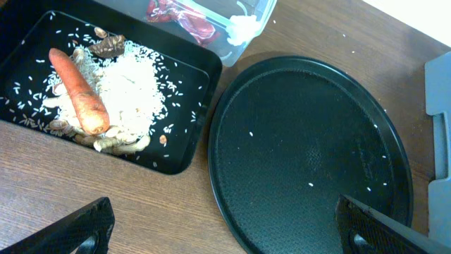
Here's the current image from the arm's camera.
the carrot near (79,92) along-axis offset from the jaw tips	18.3 cm.
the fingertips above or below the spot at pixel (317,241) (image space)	Above.
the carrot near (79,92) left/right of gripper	Left.
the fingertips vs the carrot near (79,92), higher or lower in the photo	Lower.
